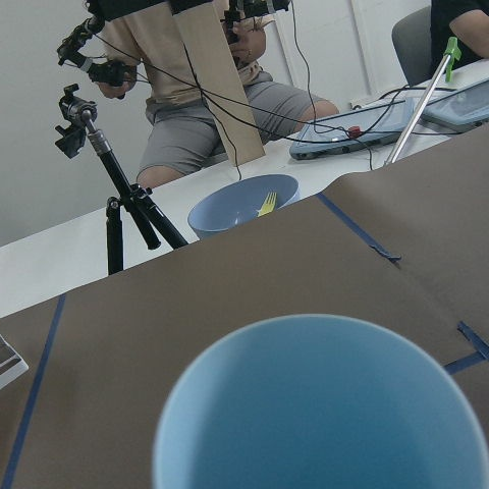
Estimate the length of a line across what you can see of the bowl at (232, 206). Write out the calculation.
True span ≈ 19.9 cm
Edges: (188, 223), (295, 179)
Apparent span = √((295 - 188)² + (223 - 179)²) = 116 px
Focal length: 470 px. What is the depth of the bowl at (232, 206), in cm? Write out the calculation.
Distance = focal length · true span / apparent span = 470 · 19.9 / 116 = 80.6 cm
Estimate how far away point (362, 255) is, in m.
0.537
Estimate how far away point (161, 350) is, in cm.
49.7
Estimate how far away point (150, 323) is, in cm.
54.7
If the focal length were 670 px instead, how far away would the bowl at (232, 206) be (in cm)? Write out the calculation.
Distance = focal length · true span / apparent span = 670 · 19.9 / 116 = 114.9 cm
